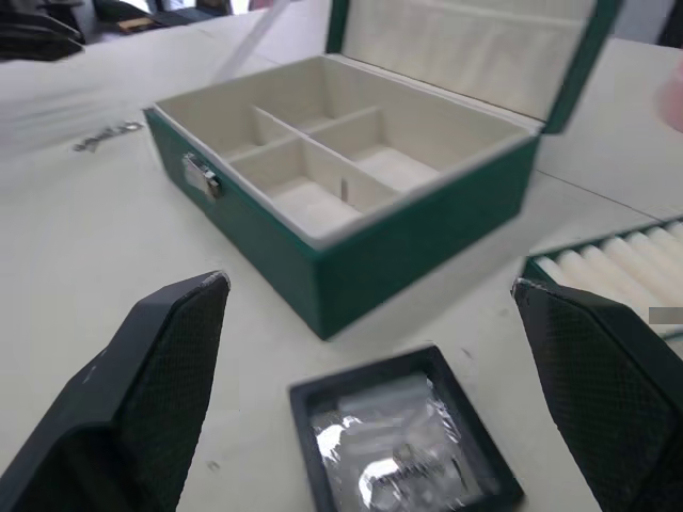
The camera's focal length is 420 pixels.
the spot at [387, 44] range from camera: 35.2 cm
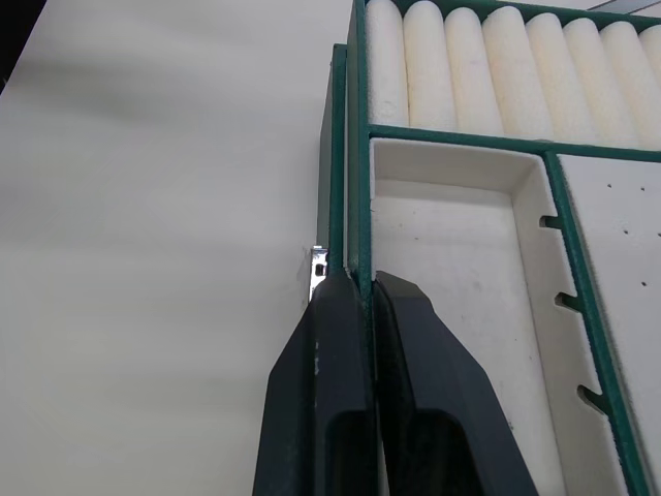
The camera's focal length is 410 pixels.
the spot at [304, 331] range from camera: 7.4 cm
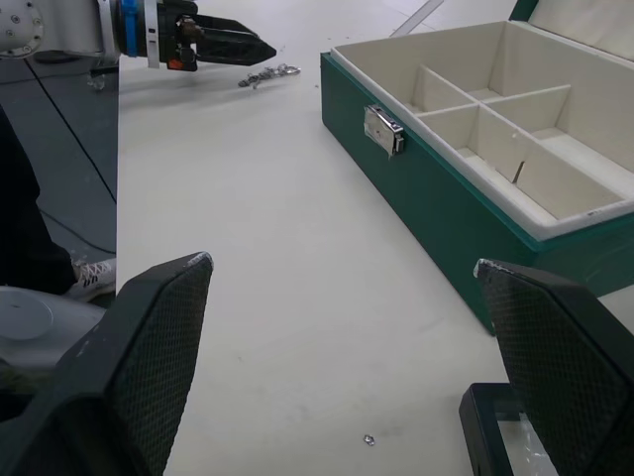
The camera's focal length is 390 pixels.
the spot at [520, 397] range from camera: 8.3 cm
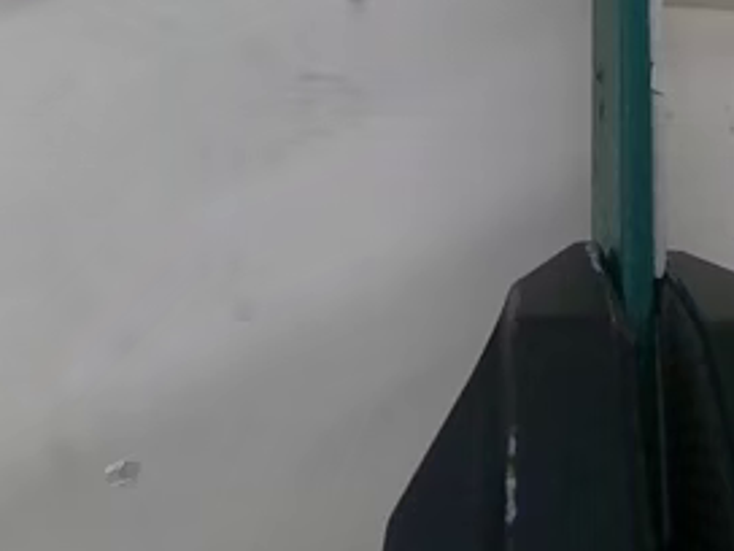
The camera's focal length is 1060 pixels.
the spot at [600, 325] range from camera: 7.6 cm
